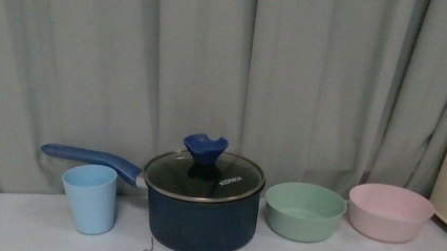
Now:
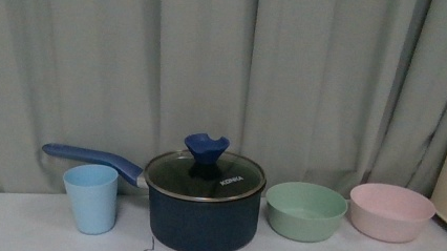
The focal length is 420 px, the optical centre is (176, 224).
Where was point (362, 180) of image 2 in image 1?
[361, 180]
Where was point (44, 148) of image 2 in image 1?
[43, 149]
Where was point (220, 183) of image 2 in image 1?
[219, 183]
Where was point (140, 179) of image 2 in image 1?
[139, 179]
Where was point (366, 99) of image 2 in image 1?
[365, 99]
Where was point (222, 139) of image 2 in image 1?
[221, 139]
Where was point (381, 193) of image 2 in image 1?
[380, 194]
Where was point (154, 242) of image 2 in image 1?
[153, 242]
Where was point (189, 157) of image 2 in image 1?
[188, 157]
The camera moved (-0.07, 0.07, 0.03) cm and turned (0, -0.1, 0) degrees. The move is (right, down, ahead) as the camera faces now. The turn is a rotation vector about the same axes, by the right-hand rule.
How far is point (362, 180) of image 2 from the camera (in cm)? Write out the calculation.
Same point in image 1: (361, 180)
Lens distortion: small
Corrected for the turn = (361, 180) rotated by (0, 0.1, 0) degrees = (362, 180)
Parallax in x = 362 - 362 = 0 px, too small to triangulate
Depth by eye ≈ 69.8 cm
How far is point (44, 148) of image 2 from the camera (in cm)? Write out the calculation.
Same point in image 1: (43, 149)
Lens distortion: small
Corrected for the turn = (43, 149) rotated by (0, 0.1, 0) degrees = (44, 149)
Parallax in y = 149 - 148 = 1 px, too small to triangulate
Depth by eye ≈ 64.5 cm
